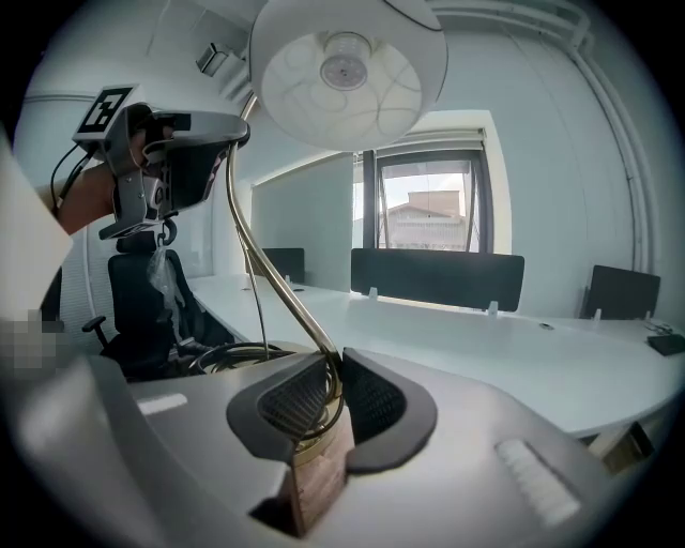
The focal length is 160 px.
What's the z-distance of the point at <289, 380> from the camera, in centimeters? Approx. 6.7 centimeters.
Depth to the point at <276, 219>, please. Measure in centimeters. Approx. 137.8 centimeters.
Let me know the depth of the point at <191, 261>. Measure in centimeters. Approx. 121.4 centimeters.
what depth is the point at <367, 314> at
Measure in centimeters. Approx. 61.6 centimeters.
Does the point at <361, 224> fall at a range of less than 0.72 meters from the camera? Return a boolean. False
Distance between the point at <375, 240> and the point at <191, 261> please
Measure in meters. Approx. 1.680 meters.
